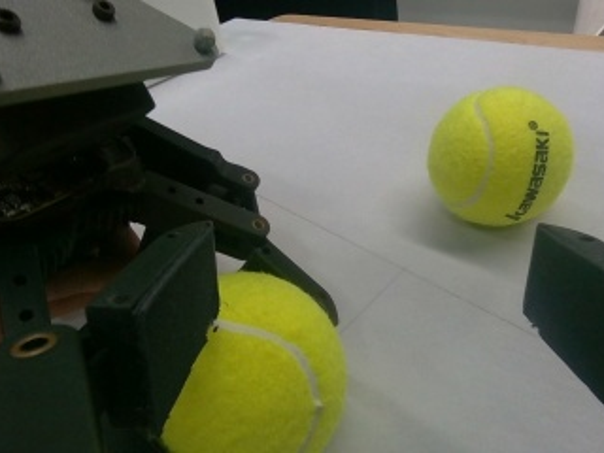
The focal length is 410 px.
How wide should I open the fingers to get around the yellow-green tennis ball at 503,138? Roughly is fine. 62 mm
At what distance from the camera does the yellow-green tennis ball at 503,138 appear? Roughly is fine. 172 mm
